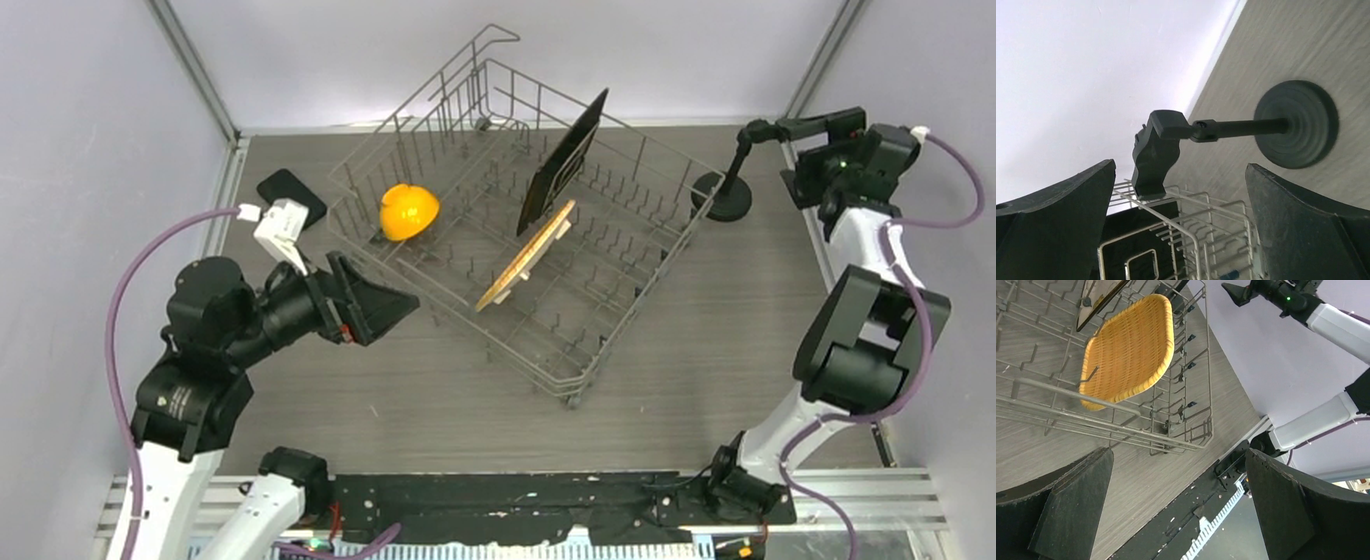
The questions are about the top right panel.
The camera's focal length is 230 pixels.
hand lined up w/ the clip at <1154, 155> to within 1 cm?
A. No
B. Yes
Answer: A.
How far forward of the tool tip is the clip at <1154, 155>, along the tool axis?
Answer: 0.021 m
